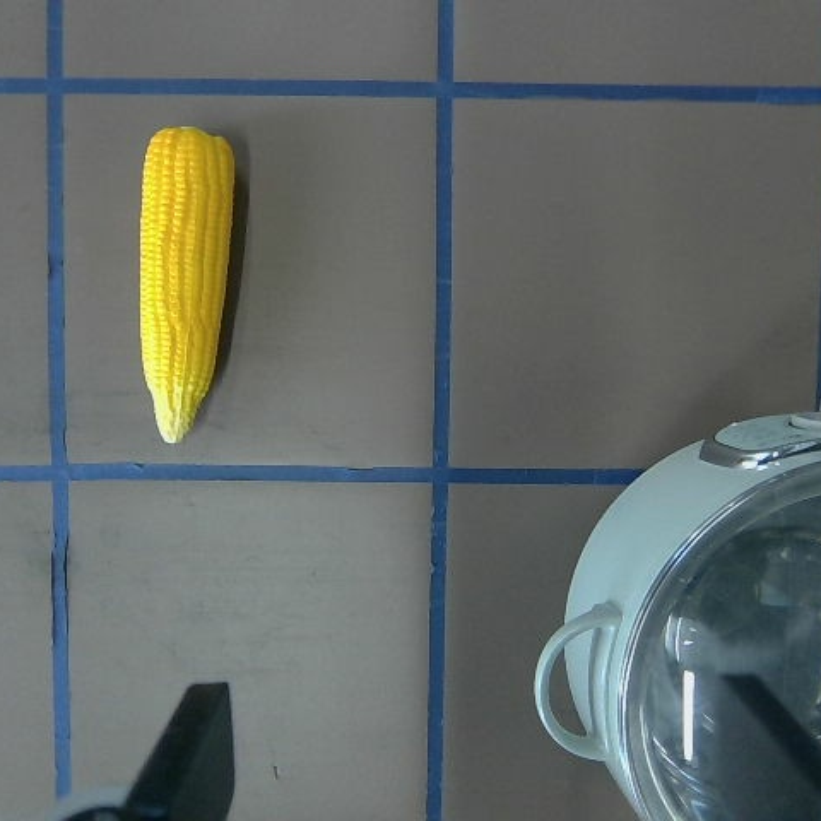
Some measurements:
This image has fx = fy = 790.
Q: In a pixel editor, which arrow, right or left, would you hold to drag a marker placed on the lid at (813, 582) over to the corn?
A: left
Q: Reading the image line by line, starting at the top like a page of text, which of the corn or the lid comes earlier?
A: the corn
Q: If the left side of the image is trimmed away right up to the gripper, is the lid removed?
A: no
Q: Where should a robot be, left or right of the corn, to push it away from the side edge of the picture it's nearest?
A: left
